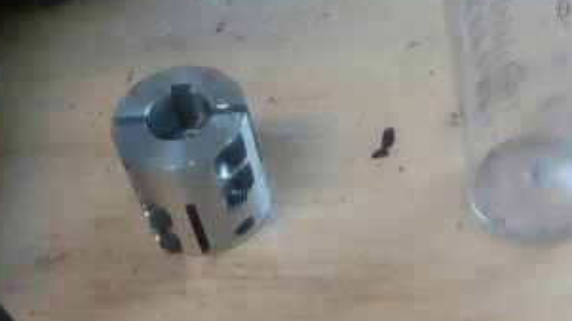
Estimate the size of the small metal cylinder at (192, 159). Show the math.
Real size ≈ 5.6 cm
Opposite edges: (163, 71), (223, 249)
Size in pixels = √((223 − 163)² + (249 − 71)²) = 188 px
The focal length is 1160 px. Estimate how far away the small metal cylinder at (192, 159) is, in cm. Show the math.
Depth = focal length × real size ÷ size in pixels = 1160 × 5.6 ÷ 188 = 34.6 cm
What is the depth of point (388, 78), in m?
0.394
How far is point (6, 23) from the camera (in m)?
0.436
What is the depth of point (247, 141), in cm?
34.0
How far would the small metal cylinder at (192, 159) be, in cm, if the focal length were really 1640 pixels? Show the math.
Depth = focal length × real size ÷ size in pixels = 1640 × 5.6 ÷ 188 = 48.9 cm
